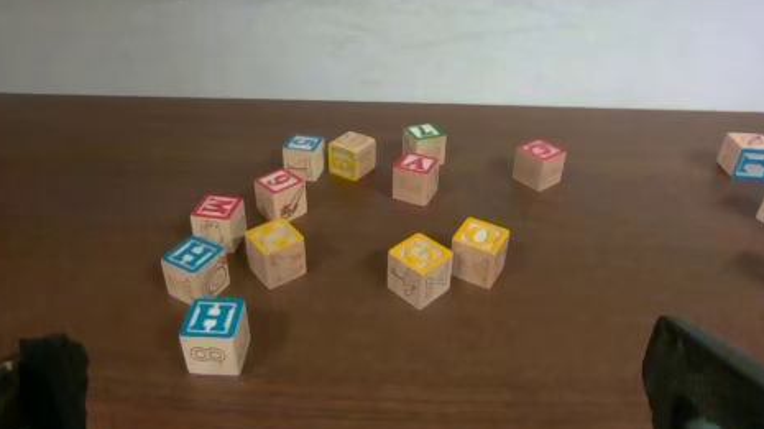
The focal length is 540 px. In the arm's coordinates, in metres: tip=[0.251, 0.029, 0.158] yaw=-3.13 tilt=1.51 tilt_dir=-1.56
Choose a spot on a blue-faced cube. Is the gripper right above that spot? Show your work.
Blue-faced cube: pixel (196, 273)
Spot straight below the gripper: below the picture
Gap right in the picture ≈ -0.097 m
Gap up in the picture ≈ 0.191 m
Picture right, in the arm's axes = (cos(yaw), sin(yaw)) = (cos(-3.13), sin(-3.13)) = (-1.000, -0.012)
Picture up, in the arm's axes = (-sin(yaw), cos(yaw)) = (0.012, -1.000)
Move = gap right * picture right + gap up * picture up = -0.097 * (-1.000, -0.012) + 0.191 * (0.012, -1.000) = (0.099, -0.190) m
New position = tip + move = (0.251, 0.029) + (0.099, -0.190) = (0.350, -0.161) m
Distance to move = sqrt(0.099^2 + (-0.190)^2) = 0.214 m
Lined up (within 0.02 m)? 0.214 >= 0.02, so no
